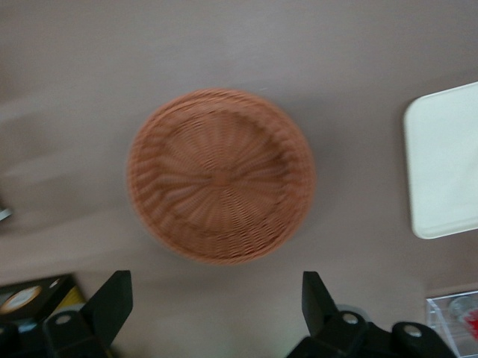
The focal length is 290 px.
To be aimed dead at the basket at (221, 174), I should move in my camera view up.
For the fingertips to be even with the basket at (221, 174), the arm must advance 13.3 in.
